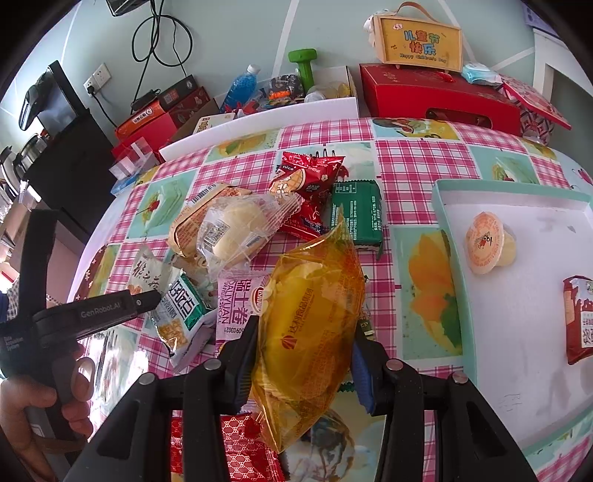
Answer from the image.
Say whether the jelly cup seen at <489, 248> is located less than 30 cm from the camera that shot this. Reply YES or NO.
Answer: YES
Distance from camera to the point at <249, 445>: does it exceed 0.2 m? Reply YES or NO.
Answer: NO
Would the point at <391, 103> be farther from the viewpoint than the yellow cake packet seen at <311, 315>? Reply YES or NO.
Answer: YES
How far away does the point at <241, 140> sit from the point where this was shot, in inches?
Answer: ~12.3 in
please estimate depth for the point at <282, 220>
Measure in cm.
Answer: ~16.8 cm
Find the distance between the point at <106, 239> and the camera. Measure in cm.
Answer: ~32.2 cm
